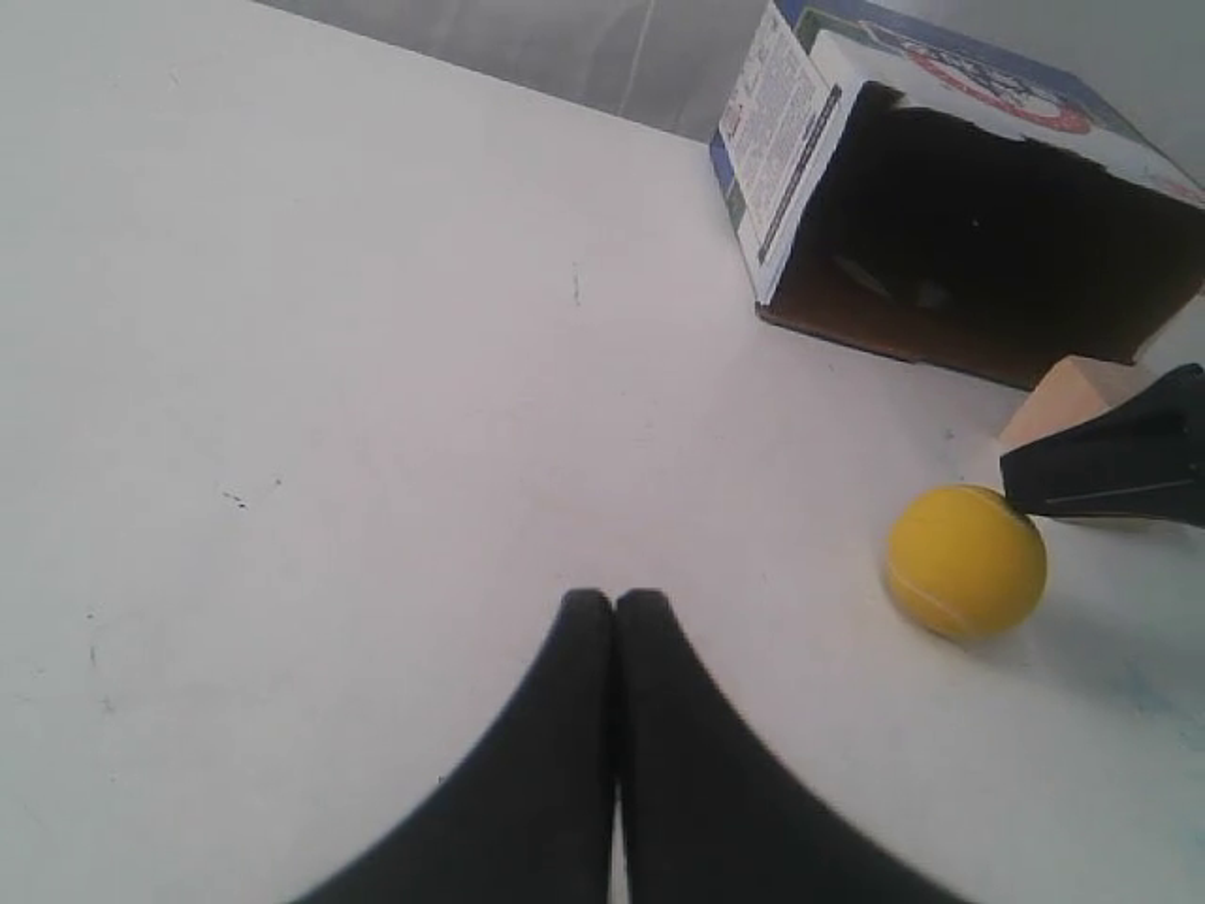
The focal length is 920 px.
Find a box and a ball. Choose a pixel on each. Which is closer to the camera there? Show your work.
Box: at (944, 202), depth ≈ 49.7 cm
Ball: at (964, 554), depth ≈ 34.1 cm
Comparison: 34.1 < 49.7
Closer to the camera: ball
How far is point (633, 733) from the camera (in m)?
0.08
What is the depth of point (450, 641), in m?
0.30
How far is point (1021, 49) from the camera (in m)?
0.73
